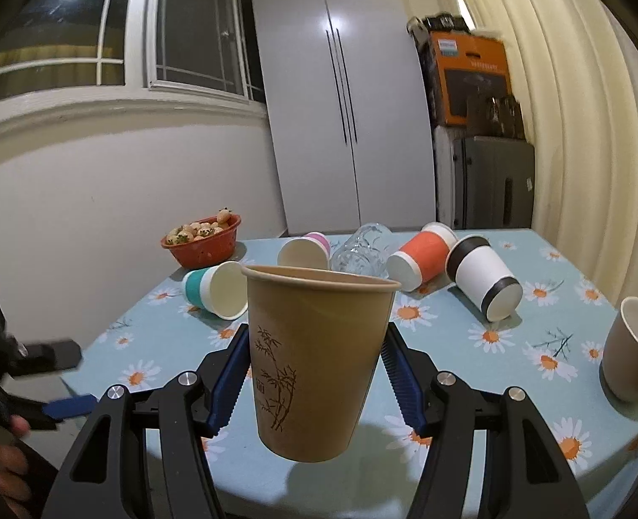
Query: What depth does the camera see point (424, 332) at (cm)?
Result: Depth: 25.6 cm.
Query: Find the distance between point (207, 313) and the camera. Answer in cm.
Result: 34.8 cm.
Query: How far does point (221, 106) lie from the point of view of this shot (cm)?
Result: 102.3 cm, roughly.
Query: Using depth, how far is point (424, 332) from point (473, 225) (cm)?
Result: About 104.1 cm apart.
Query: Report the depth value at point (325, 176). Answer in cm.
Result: Estimated at 161.4 cm.
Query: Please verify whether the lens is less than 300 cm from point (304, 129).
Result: yes
